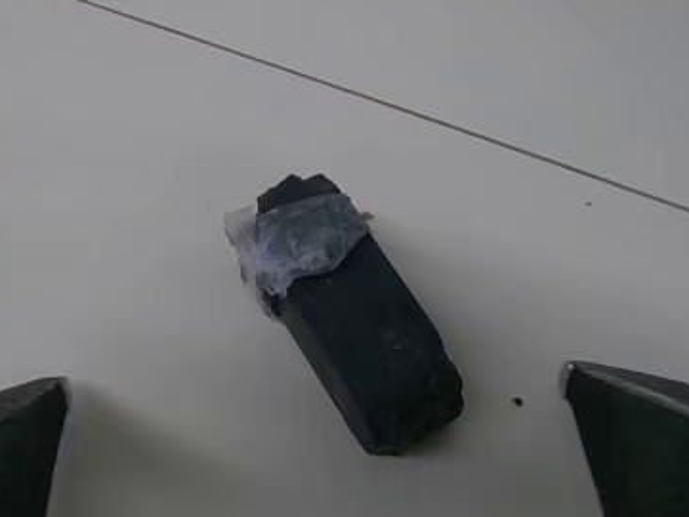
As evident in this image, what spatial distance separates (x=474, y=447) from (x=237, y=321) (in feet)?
0.124

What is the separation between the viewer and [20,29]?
135 mm

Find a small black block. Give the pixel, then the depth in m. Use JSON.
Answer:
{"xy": [355, 317], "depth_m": 0.103}

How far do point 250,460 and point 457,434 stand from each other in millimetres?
29

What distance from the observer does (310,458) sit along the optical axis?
0.102m

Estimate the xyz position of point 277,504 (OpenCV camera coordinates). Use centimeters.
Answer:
(-0.9, 3.3, 9.8)

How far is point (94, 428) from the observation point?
100mm

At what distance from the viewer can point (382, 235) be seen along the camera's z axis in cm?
12.1

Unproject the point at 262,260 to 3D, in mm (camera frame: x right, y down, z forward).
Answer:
(-12, 0, 105)

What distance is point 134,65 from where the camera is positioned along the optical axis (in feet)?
0.441

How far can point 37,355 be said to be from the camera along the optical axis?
0.103 m

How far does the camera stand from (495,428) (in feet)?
0.351

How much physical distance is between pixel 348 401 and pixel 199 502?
0.079 feet

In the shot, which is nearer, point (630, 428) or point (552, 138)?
point (630, 428)

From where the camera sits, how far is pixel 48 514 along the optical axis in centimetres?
9.4

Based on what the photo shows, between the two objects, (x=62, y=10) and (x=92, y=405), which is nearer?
(x=92, y=405)
